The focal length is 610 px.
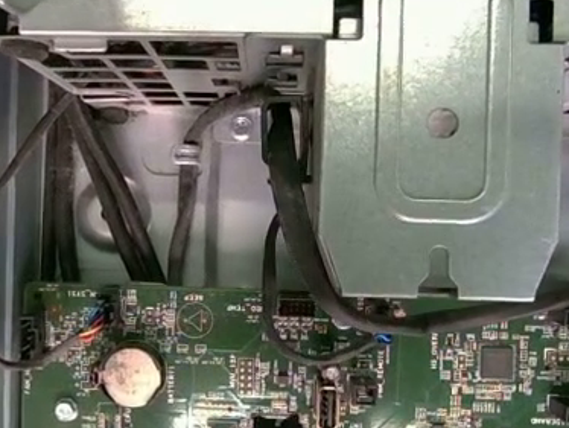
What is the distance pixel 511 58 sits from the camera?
0.412ft

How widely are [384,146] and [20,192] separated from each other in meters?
0.134

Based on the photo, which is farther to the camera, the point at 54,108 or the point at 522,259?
the point at 54,108

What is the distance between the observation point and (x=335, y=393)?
0.644 feet

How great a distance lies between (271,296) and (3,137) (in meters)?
0.102

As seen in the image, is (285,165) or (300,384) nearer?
(285,165)

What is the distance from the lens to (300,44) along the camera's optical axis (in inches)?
5.20

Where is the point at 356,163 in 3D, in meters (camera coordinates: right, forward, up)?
(0.015, 0.125, 0.010)

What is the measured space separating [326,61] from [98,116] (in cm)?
12.0

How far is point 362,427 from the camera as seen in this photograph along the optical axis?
0.682 feet

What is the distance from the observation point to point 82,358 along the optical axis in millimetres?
204

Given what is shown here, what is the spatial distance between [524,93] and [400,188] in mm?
31

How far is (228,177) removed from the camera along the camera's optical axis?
22.0 centimetres

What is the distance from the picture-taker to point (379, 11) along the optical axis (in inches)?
4.90

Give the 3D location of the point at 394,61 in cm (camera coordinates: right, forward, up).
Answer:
(2.2, 12.5, 3.1)

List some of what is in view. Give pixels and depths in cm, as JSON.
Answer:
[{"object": "green motherboard", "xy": [483, 410], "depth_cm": 20.9}, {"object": "grey steel drive bracket", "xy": [445, 119], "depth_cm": 12.6}]

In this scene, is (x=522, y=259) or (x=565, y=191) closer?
(x=522, y=259)

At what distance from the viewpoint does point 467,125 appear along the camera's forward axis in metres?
0.125
